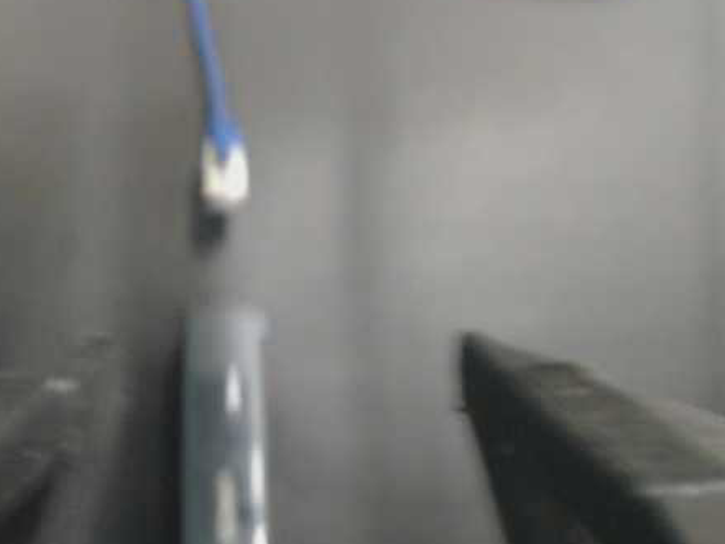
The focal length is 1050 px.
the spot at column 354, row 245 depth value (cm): 34.4
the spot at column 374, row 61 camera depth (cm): 39.2
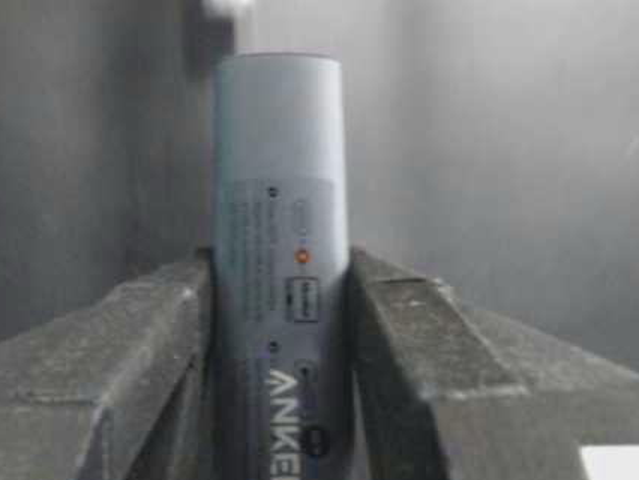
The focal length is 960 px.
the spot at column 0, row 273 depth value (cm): 23.4
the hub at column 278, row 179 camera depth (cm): 15.1
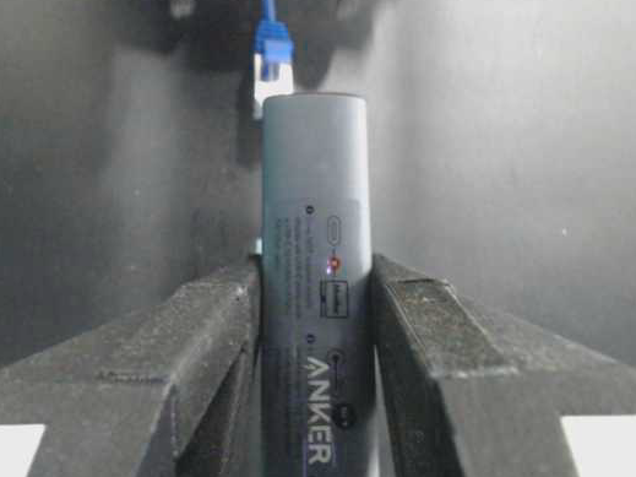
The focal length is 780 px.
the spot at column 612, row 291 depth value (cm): 27.6
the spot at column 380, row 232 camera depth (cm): 27.7
